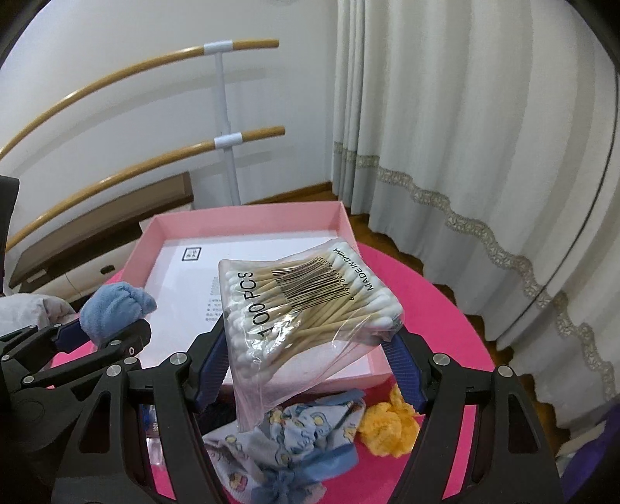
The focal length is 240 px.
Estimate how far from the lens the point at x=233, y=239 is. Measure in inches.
From where the picture was taken, the point at x=233, y=239 is about 13.2 in away.
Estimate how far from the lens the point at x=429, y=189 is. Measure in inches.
From where the picture was taken, the point at x=429, y=189 is about 34.4 in away.
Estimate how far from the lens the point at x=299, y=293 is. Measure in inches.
From where the picture was taken, the point at x=299, y=293 is about 4.0 in away.
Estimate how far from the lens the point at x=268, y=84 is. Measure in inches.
From where the picture was taken, the point at x=268, y=84 is about 40.2 in away.
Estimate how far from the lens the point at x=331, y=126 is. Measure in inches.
From where the picture was taken, the point at x=331, y=126 is about 53.0 in away.
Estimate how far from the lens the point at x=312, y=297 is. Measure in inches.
From where the picture was taken, the point at x=312, y=297 is about 3.9 in away.
